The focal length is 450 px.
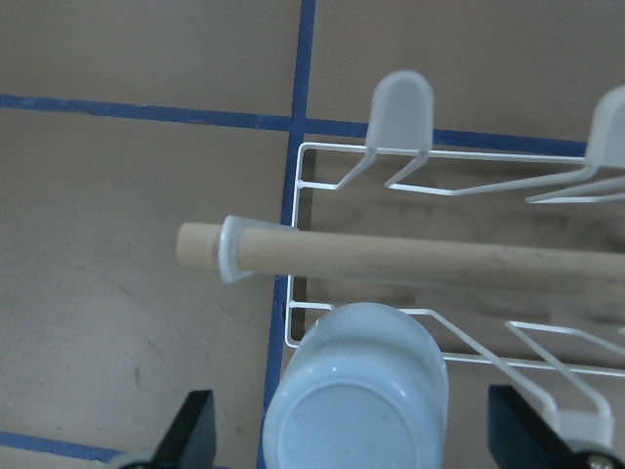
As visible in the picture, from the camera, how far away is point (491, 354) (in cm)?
29.2

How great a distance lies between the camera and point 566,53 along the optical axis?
0.29 metres

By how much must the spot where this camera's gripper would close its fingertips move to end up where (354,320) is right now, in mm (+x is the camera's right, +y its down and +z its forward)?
(3, -26, 12)

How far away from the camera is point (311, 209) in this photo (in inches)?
11.97

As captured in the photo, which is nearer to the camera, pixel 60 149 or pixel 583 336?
pixel 583 336

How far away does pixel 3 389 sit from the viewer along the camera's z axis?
31.9cm

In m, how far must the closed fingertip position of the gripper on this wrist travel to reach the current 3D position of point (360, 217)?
0.16

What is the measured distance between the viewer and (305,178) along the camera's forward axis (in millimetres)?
305

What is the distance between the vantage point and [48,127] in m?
0.32

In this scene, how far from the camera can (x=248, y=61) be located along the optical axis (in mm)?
310

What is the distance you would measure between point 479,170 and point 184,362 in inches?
9.30

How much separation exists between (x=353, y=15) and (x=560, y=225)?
0.20 metres

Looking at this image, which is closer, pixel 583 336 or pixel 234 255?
pixel 234 255

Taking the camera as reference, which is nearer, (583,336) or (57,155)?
(583,336)

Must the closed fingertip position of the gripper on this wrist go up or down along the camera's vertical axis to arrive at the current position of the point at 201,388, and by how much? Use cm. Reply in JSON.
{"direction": "down", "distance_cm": 4.7}

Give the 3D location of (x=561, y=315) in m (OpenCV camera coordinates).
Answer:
(0.156, 0.053, 0.289)

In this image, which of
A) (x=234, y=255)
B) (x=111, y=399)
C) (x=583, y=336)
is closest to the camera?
(x=234, y=255)

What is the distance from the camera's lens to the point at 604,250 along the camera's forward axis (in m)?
0.29

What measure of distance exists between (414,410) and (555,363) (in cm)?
19.3

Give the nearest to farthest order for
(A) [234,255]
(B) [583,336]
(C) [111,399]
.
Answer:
(A) [234,255]
(B) [583,336]
(C) [111,399]

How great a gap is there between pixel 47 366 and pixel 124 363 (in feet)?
0.19

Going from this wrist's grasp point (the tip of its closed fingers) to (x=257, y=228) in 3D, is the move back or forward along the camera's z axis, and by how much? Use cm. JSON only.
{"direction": "back", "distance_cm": 2.7}

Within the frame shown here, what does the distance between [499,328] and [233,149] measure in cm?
21.2

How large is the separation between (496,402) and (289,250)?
0.08 metres

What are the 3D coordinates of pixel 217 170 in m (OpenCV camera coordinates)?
(-0.069, -0.042, 0.310)

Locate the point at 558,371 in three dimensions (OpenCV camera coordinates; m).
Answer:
(0.154, 0.089, 0.288)

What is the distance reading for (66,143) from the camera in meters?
0.32
